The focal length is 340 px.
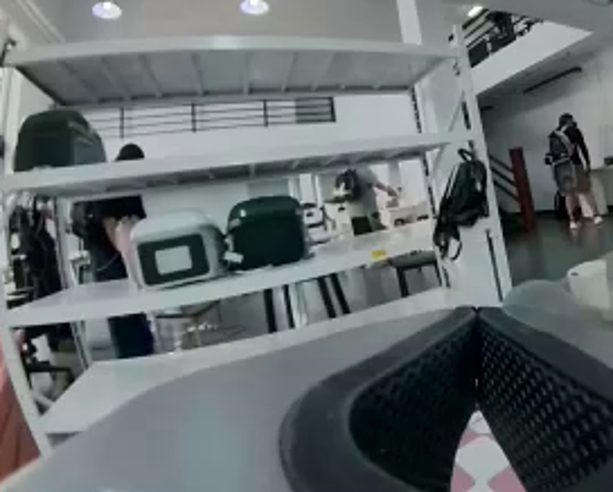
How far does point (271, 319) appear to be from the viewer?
2308 mm

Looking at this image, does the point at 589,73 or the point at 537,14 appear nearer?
the point at 537,14

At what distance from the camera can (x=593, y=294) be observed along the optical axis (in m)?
1.855

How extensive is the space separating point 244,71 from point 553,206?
5304mm

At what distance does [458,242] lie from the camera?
4.371ft

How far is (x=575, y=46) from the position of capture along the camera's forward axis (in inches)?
109.24

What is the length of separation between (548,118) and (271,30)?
485.2cm

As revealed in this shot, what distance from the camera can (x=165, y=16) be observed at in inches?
198.24

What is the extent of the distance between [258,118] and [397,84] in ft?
17.618

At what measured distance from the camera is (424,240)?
4.470 feet

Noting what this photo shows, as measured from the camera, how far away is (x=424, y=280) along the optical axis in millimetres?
3726

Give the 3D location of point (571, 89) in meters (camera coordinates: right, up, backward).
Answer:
(3.796, 2.227, -3.598)

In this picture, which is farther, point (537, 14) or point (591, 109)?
point (591, 109)

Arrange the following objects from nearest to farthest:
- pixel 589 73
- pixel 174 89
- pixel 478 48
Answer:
1. pixel 174 89
2. pixel 589 73
3. pixel 478 48

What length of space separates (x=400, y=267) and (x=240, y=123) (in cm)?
522.0

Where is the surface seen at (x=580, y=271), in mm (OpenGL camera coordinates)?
(1850, -315, -1936)

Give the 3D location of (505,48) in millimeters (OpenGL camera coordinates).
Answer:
(2725, 2853, -3788)

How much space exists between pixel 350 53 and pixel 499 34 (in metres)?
4.401

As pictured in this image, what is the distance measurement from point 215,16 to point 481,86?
453.2 cm

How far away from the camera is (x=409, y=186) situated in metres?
4.510

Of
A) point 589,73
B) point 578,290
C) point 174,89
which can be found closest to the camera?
point 174,89

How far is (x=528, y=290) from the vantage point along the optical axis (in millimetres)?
1087

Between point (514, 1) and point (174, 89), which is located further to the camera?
point (514, 1)
